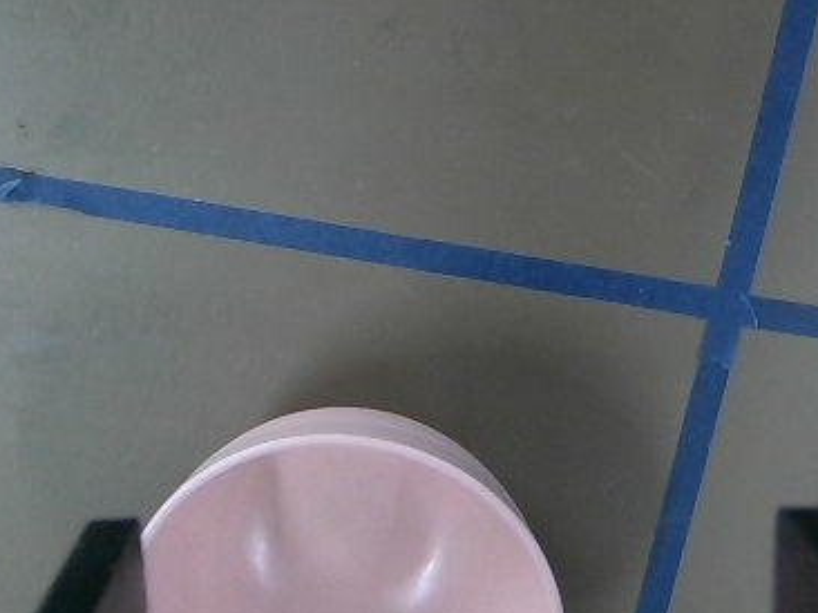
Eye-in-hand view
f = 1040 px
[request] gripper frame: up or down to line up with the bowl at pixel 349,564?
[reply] down
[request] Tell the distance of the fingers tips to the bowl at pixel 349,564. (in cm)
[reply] 18.2 cm
